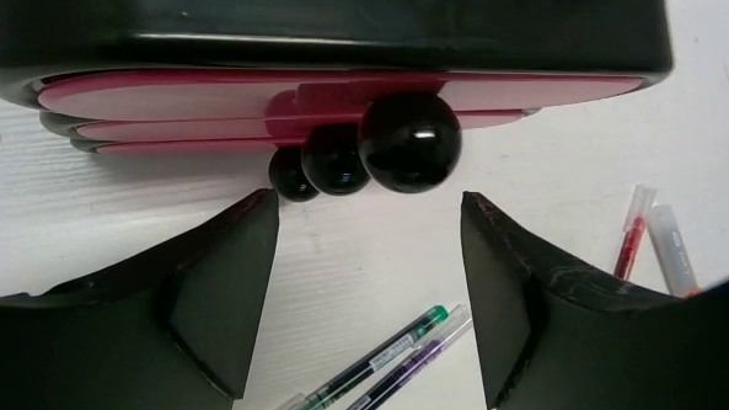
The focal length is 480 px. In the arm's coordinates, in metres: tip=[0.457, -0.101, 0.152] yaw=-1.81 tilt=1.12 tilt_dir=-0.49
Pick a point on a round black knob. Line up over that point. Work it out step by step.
Round black knob: at (411, 133)
Where the gripper would land: (366, 201)
Gap right in the image ≈ 0.001 m
Gap up in the image ≈ 0.017 m
Image right, in the arm's axes = (cos(yaw), sin(yaw)) = (cos(-1.81), sin(-1.81)) = (-0.237, -0.972)
Image up, in the arm's axes = (-sin(yaw), cos(yaw)) = (0.972, -0.237)
Move = gap right * image right + gap up * image up = 0.001 * (-0.237, -0.972) + 0.017 * (0.972, -0.237) = (0.016, -0.005) m
New position = tip + move = (0.457, -0.101) + (0.016, -0.005) = (0.473, -0.106) m
Distance to move = sqrt(0.016^2 + (-0.005)^2) = 0.017 m
Lined up to begin with (within 0.02 m)? 0.017 < 0.02, so yes
